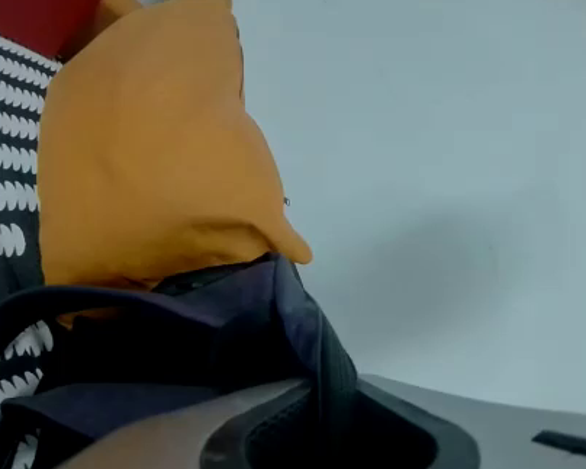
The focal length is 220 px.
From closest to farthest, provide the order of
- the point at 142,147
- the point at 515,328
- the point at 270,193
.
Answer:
the point at 142,147 < the point at 270,193 < the point at 515,328

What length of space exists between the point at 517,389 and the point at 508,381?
52mm

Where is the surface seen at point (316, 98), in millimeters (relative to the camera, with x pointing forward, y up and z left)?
(394, 263, -39)

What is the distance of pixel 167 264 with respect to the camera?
0.20m

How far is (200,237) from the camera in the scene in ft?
0.66

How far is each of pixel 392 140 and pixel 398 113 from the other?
55 mm

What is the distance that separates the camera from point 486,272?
315mm

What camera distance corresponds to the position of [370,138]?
0.37 metres

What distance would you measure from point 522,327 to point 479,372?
14.0 centimetres

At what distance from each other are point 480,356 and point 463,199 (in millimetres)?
330

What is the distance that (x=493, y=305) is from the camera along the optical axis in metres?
0.31

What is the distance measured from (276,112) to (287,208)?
19.2 centimetres

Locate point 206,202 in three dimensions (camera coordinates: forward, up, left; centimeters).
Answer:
(19.5, 2.9, 7.7)

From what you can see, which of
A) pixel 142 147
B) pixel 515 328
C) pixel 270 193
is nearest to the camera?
pixel 142 147

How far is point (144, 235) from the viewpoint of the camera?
0.597 ft

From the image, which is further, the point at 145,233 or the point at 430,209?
the point at 430,209

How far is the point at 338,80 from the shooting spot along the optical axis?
1.261ft

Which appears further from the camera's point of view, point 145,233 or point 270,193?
point 270,193

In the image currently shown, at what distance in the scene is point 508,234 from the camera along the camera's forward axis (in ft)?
1.00

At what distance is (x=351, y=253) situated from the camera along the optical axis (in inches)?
14.85

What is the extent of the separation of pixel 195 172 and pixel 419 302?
0.40 metres

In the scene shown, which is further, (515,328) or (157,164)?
(515,328)

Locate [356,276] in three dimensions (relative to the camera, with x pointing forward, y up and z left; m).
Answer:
(0.375, -0.075, -0.113)
